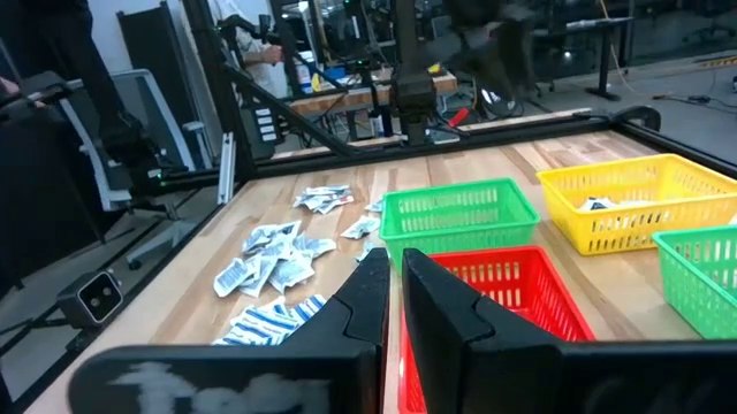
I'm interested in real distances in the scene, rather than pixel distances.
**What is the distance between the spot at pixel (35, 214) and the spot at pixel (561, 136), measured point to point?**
2941mm

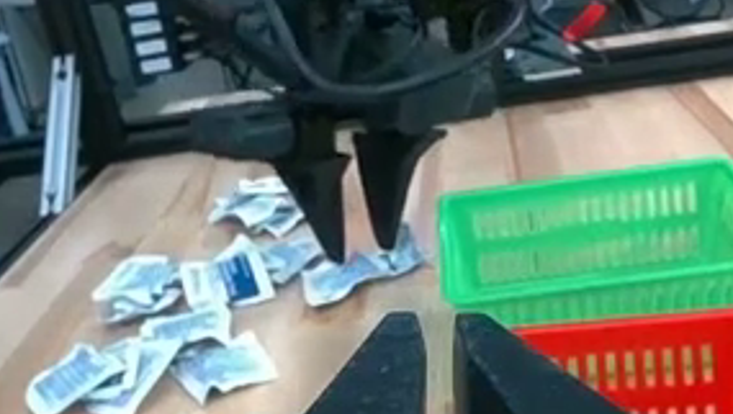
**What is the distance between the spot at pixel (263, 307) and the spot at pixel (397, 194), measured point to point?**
104mm

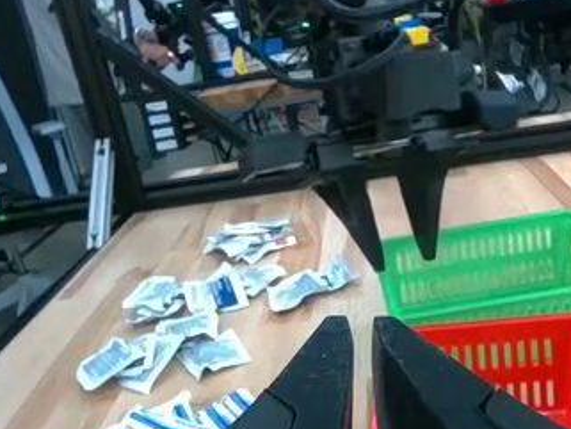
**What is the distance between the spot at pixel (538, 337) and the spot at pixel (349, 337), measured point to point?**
242mm

